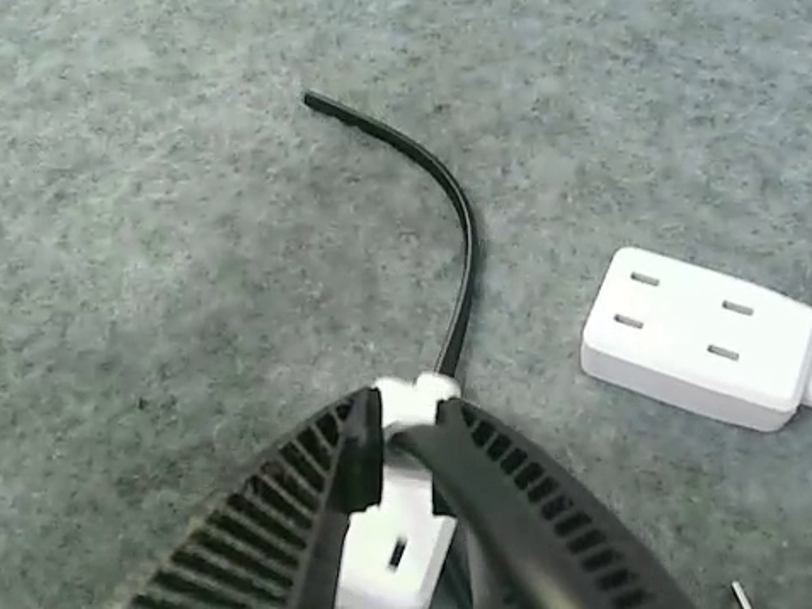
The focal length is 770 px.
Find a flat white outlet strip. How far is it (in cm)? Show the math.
Pixel: (703, 339)
Opposite edges: (702, 414), (746, 281)
Size in pixels = √((746 - 702)² + (414 - 281)²) = 140 px
Physical size ≈ 3.2 cm
Distance = focal length × physical size / size in pixels = 770 × 3.2 / 140 = 17.6 cm
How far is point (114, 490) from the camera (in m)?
0.19
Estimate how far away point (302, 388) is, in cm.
20.1
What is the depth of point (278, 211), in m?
0.23
